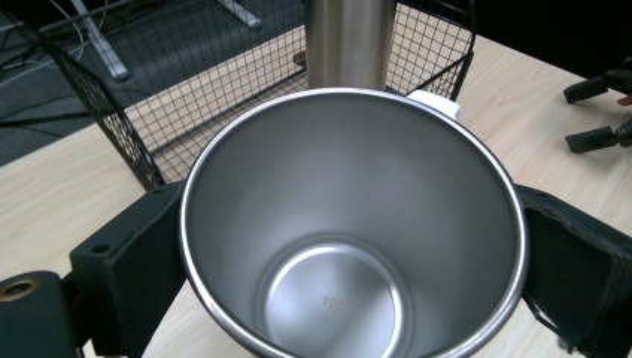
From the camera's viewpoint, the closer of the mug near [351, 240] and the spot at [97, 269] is the spot at [97, 269].
